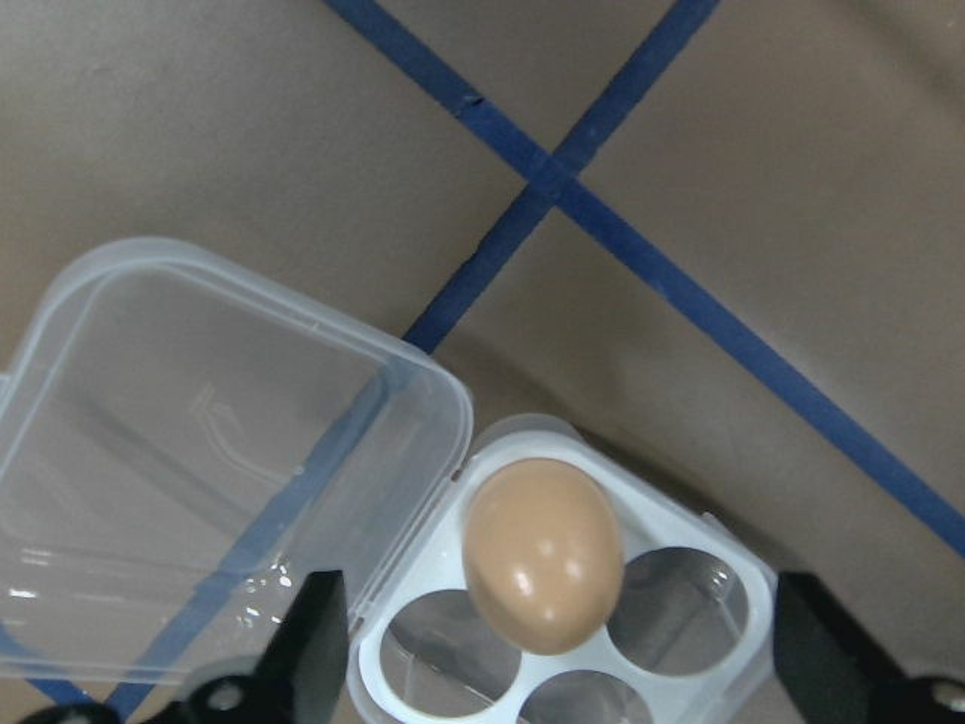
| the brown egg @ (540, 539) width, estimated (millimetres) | 41 |
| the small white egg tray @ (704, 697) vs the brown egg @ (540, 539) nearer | brown egg |
